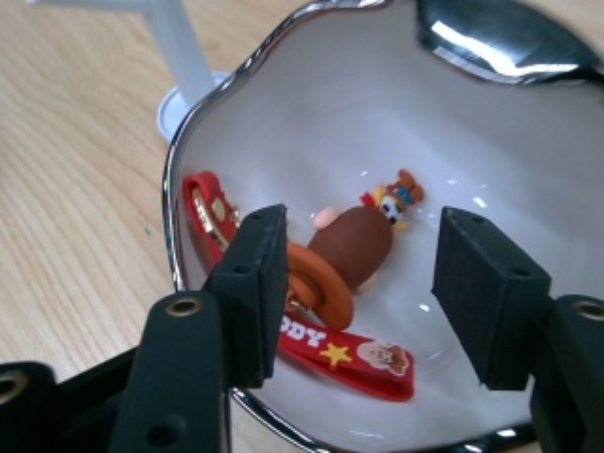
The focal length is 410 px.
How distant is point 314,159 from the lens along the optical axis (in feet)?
0.520

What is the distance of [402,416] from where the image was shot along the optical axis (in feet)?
0.436

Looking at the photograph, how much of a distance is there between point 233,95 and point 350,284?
0.074m

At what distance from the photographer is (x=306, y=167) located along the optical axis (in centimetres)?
15.9

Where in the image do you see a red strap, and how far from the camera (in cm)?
[340, 357], 13.3 cm

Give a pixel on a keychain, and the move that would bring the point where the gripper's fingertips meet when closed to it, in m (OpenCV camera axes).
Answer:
(352, 248), offset (0.001, 0.001, 0.032)

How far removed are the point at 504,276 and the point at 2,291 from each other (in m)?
0.240

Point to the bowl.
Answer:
(518, 142)

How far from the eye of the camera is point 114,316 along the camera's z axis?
0.200 m

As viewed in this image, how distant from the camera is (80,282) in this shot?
213 mm

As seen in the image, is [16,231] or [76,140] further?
[76,140]

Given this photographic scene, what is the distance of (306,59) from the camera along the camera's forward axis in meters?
0.135

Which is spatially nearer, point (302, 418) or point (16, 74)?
point (302, 418)

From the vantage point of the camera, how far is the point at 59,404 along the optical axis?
64 millimetres

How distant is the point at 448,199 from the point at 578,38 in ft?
0.288

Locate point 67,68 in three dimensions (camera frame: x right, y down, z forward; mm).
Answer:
(-167, -113, 303)

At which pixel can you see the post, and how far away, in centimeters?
(176, 42), 19.4 centimeters

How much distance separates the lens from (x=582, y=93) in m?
0.083

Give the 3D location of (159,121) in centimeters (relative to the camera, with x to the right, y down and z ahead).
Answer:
(-8.0, -5.9, 23.7)

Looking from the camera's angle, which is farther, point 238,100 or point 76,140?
point 76,140

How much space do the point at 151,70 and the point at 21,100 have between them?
9.2 centimetres
